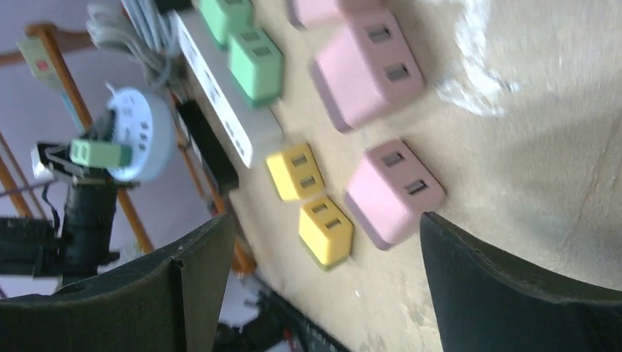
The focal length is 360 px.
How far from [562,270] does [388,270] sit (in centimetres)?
13.1

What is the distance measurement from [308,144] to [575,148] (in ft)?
0.632

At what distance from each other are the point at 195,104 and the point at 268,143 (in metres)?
0.301

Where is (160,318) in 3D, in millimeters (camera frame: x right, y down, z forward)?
(-35, 34, 86)

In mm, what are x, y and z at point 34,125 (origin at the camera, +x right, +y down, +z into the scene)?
(-543, -98, 739)

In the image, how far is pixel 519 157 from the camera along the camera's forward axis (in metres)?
0.130

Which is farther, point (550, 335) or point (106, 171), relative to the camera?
point (106, 171)

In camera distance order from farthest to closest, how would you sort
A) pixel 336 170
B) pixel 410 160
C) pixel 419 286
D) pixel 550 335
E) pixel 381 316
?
pixel 381 316, pixel 336 170, pixel 419 286, pixel 410 160, pixel 550 335

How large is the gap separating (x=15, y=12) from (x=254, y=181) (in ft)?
2.138

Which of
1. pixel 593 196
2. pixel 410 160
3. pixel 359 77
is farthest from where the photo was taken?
pixel 410 160

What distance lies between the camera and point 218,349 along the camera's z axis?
22.29 inches

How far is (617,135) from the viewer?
0.099 m

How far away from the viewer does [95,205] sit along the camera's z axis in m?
0.479

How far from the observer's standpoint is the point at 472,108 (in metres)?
0.140

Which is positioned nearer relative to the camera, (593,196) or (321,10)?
(593,196)

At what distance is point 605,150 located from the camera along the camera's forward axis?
0.104 meters

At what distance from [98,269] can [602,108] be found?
572mm

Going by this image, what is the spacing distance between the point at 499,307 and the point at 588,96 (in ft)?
0.233

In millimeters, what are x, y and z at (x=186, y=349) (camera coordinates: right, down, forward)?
(-34, 48, 101)

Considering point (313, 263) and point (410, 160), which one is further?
point (313, 263)

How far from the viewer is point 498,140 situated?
0.443ft

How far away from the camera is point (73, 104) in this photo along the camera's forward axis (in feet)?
1.944

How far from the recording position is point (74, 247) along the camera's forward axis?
0.480m
